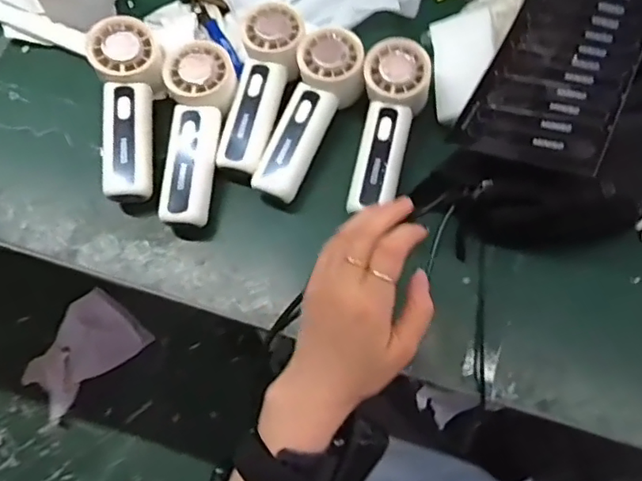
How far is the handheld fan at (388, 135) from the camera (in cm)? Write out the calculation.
Opposite edges: (402, 37), (382, 203)
Actual size ≈ 14.4 cm
Size in the image = √((402 - 382)² + (203 - 37)²) = 167 px
Focal length ≈ 570 px
Depth = focal length × actual size / size in the image = 570 × 14.4 / 167 = 49.1 cm
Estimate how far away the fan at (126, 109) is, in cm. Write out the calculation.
Opposite edges: (120, 15), (144, 202)
Actual size ≈ 16.3 cm
Size in the image = √((144 - 120)² + (202 - 15)²) = 189 px
Depth = focal length × actual size / size in the image = 570 × 16.3 / 189 = 49.2 cm
